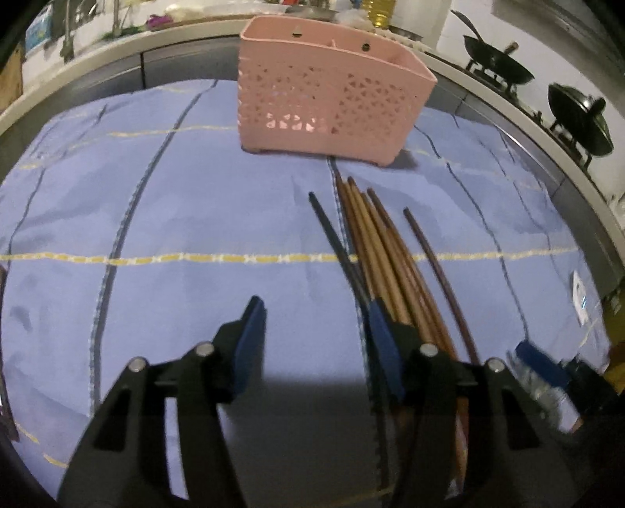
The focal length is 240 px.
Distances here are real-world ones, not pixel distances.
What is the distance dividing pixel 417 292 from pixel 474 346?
0.216 feet

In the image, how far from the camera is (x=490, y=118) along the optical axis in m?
0.47

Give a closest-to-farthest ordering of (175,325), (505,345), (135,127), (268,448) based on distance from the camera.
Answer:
(268,448) → (175,325) → (505,345) → (135,127)

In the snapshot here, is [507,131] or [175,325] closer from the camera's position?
[175,325]

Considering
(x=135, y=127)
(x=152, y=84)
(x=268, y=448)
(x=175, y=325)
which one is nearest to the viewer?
(x=268, y=448)

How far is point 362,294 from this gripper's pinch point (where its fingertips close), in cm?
3.3

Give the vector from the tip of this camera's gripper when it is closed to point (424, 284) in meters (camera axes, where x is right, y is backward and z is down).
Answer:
(0.076, -0.026, -0.009)

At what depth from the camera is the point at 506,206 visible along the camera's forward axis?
0.822 feet

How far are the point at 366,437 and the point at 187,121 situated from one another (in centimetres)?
31.8

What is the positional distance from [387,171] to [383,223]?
0.240 ft

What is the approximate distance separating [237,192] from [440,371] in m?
0.17

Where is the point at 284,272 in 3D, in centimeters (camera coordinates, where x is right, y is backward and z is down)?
(-1.9, -14.3, 1.5)

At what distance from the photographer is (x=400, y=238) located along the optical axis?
0.566 ft

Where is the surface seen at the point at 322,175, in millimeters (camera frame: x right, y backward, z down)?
(5, -198, -60)

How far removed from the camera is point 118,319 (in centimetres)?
10.0

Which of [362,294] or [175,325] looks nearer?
[175,325]

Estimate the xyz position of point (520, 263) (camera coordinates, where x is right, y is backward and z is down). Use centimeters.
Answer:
(22.6, -19.7, 1.9)

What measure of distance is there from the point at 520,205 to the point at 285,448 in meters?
0.41

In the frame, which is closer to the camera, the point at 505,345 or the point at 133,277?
the point at 133,277

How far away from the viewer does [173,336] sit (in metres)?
0.11

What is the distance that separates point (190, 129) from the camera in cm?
20.5

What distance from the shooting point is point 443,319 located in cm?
14.5

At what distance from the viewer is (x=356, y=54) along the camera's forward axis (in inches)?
5.13

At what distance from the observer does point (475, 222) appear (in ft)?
0.69

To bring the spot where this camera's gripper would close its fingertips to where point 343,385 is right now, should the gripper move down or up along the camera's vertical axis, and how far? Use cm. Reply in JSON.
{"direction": "down", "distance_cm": 4.0}

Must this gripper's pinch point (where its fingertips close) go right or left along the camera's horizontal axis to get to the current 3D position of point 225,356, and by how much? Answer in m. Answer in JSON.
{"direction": "left", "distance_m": 0.031}

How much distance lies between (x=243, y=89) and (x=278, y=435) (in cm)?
22.5
